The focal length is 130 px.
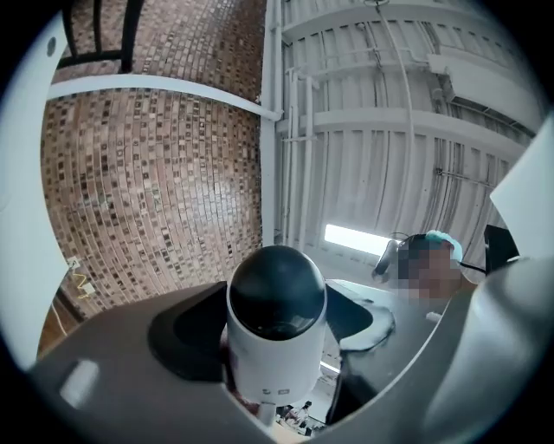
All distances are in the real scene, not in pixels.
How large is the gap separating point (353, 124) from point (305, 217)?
1.21 meters

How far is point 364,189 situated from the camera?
1.41 meters

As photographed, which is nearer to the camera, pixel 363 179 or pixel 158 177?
pixel 158 177

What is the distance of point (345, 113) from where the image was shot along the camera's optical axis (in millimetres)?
1057

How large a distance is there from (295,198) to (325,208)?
50.1cm

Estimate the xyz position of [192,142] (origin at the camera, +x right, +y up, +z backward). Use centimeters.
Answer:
(-71.0, 64.6, -90.5)

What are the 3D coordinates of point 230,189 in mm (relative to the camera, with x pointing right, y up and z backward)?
(-486, 313, -1329)

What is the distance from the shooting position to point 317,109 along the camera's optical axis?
1447 mm

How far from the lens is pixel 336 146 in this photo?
148.3cm

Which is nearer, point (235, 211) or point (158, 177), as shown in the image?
point (158, 177)

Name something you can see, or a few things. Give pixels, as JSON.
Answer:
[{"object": "black dome", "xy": [277, 296]}]

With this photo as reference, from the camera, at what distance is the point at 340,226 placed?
1.16m

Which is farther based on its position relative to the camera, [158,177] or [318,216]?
[318,216]

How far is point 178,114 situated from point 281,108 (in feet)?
3.83

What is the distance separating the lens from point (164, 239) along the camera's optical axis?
2.957ft

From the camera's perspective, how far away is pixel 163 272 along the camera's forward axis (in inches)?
36.09

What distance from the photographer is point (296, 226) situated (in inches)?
81.61

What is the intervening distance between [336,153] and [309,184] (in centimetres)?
60.0
